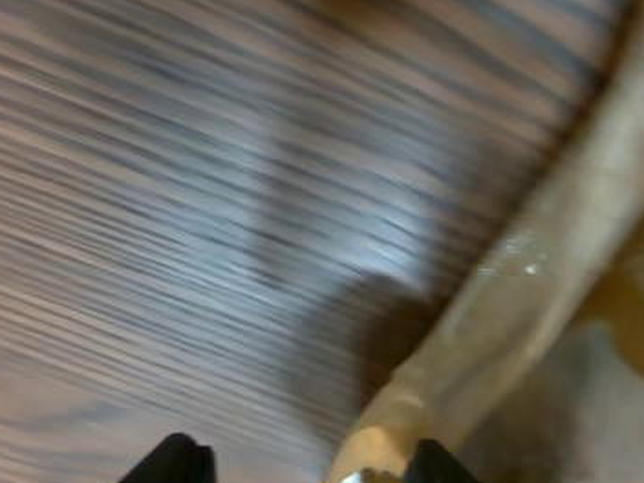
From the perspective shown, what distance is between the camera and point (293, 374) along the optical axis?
0.122 m

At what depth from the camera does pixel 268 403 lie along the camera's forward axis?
12.8 cm

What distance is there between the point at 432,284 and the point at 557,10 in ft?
0.155

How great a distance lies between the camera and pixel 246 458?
0.141m

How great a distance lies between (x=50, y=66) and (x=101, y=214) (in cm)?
2.7

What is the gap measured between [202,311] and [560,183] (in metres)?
0.068

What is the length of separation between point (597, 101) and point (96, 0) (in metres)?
0.071

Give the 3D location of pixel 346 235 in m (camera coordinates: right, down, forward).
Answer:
(0.004, -0.001, 0.101)

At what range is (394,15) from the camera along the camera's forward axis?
0.263ft

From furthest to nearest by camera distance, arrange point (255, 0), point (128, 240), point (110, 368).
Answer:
point (110, 368) > point (128, 240) > point (255, 0)

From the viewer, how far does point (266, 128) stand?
0.092 metres

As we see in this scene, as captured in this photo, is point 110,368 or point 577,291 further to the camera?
point 110,368

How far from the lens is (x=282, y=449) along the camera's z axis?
137 mm

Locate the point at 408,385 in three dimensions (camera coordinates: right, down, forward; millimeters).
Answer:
(17, 27, 113)

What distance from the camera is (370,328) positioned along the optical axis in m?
0.112

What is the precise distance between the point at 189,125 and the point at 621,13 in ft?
0.203

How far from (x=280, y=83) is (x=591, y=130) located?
4.5 centimetres

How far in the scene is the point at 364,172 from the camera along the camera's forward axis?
94 millimetres

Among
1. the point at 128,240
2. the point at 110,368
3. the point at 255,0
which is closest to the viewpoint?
the point at 255,0

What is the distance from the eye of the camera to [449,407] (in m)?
0.116

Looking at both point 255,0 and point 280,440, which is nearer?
point 255,0

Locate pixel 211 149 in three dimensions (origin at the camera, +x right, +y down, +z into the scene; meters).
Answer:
(-0.018, -0.015, 0.095)
